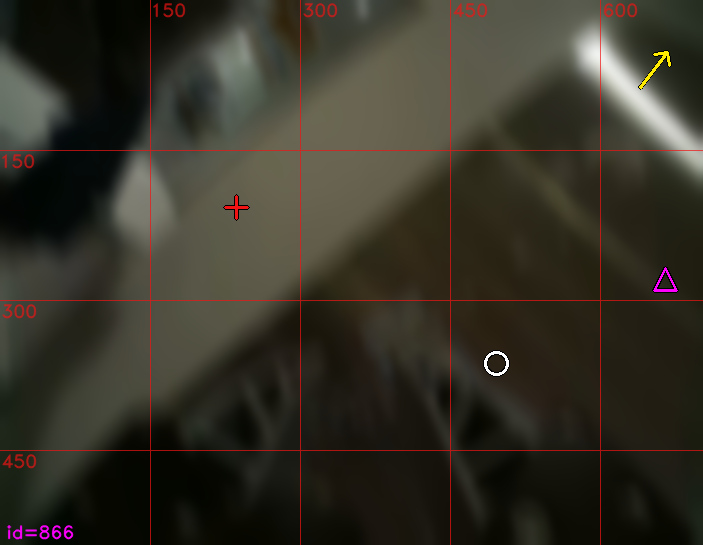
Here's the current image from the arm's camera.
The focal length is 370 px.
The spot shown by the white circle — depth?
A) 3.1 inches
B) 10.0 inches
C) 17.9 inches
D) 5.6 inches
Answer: B
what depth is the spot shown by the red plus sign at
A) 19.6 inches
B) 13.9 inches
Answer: A
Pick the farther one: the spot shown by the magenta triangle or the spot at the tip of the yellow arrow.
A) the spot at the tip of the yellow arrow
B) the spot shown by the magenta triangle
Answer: A
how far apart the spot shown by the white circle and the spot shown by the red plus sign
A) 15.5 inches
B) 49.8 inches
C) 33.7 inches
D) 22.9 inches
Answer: A
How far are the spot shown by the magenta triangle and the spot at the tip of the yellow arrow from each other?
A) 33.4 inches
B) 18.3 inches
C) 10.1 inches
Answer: C
